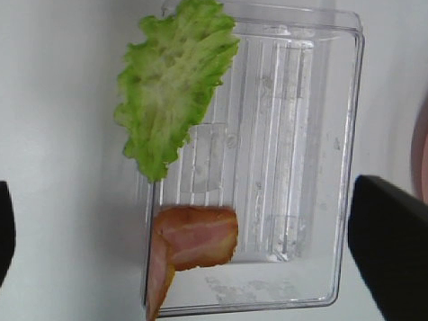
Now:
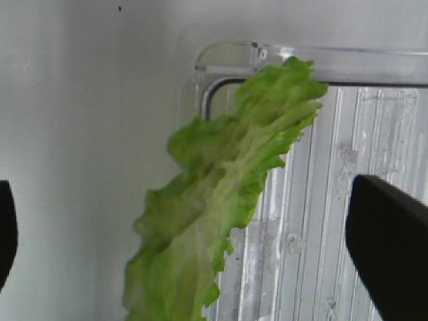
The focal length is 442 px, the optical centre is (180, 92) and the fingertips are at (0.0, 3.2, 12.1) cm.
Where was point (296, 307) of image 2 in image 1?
[235, 187]
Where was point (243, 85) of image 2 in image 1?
[178, 5]
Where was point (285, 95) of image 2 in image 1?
[208, 21]
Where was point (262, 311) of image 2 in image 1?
[210, 187]
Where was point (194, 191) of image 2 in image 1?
[155, 62]
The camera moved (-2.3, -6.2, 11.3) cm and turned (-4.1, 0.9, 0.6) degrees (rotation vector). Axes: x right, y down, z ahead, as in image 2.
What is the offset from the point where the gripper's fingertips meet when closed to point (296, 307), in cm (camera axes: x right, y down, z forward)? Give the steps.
Same point in image 1: (235, 187)
Lens distortion: small
With the camera's turn undone = (235, 187) rotated by (4.1, -0.9, -0.6) degrees = (228, 154)
Shift in y = 154 - 307 = -153 px
Pixels from centre = 154 - 92 = 62 px
Depth = (focal length × move down - pixels from centre × move ahead) / shift = (442 × (-6.2) - 62 × 11.3) / (-153) = (-2740.4 - 700.6) / (-153) = -3441 / (-153) = 22.5 cm
Right of the camera ≈ 5.8 cm
Down from the camera ≈ 10.8 cm
Offset = (right, down, depth) - fingertips = (5.8, 10.8, 22.5) - (0.0, 3.2, 12.1) = (5.8, 7.6, 10.4) cm
Between the fingers? no
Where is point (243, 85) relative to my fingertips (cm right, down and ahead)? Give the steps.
Same point in image 1: (178, 5)
Lens distortion: small
With the camera's turn undone = (178, 5) rotated by (4.1, -0.9, -0.6) degrees = (170, -28)
Shift in y = -28 - 85 = -113 px
Pixels from centre = -28 - 92 = -120 px
Depth = (focal length × move down - pixels from centre × move ahead) / shift = (442 × (-6.2) - (-120) × 11.3) / (-113) = (-2740.4 - (-1356)) / (-113) = -1384.4 / (-113) = 12.3 cm
Right of the camera = (x - centre x) × depth / focal length = (243 - 180) × 12.3 / 442 = 1.8 cm
Down from the camera = (y - centre y) × depth / focal length = (85 - 92) × 12.3 / 442 = -0.2 cm
Offset = (right, down, depth) - fingertips = (1.8, -0.2, 12.3) - (0.0, 3.2, 12.1) = (1.8, -3.4, 0.2) cm
Between the fingers? no
